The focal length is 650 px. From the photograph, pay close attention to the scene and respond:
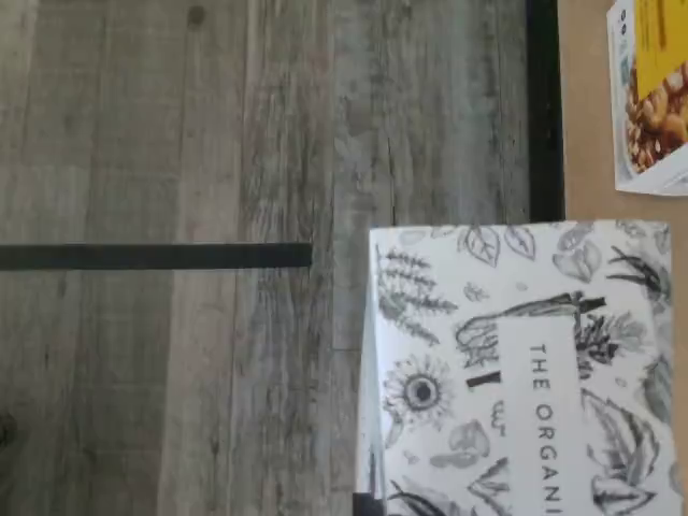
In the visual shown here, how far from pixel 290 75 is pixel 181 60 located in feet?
0.29

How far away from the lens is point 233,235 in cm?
49.1

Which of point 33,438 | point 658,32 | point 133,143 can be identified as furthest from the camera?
point 133,143

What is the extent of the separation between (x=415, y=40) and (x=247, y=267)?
0.755 feet

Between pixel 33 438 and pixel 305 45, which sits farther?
pixel 305 45

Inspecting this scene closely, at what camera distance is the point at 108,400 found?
0.46m

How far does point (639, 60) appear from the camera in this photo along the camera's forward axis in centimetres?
40.1

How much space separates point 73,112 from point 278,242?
0.19 m

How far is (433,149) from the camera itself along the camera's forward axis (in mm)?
512

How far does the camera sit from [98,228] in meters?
0.49

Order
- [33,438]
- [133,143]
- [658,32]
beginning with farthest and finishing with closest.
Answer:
1. [133,143]
2. [33,438]
3. [658,32]

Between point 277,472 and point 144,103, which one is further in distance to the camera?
point 144,103

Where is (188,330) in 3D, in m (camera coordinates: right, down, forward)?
(-0.120, 0.044, 0.475)

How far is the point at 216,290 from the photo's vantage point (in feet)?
1.58

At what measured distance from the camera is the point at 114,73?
0.51 metres

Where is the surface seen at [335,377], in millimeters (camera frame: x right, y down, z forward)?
(-13, 79, 473)

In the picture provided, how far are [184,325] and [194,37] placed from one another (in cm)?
23.1

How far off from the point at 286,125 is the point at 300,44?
0.07 meters

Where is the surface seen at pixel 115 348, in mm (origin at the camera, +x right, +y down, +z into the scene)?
(-171, 57, 470)

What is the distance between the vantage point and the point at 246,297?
0.48m

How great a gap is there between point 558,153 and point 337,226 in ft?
0.55

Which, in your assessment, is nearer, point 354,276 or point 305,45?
point 354,276

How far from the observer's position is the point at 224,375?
1.541 feet
